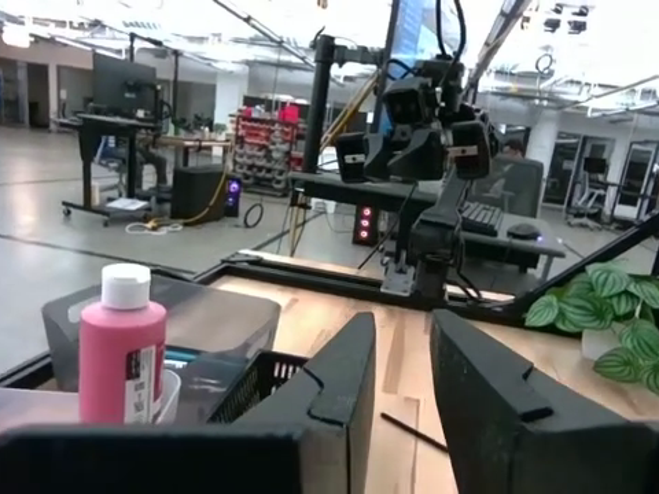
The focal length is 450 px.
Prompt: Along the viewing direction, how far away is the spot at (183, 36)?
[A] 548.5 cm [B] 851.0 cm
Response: [A]

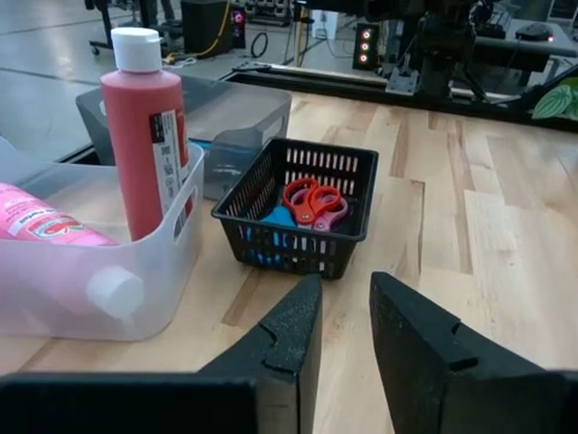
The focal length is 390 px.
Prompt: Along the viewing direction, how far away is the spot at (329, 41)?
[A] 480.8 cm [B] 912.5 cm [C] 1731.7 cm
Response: [A]

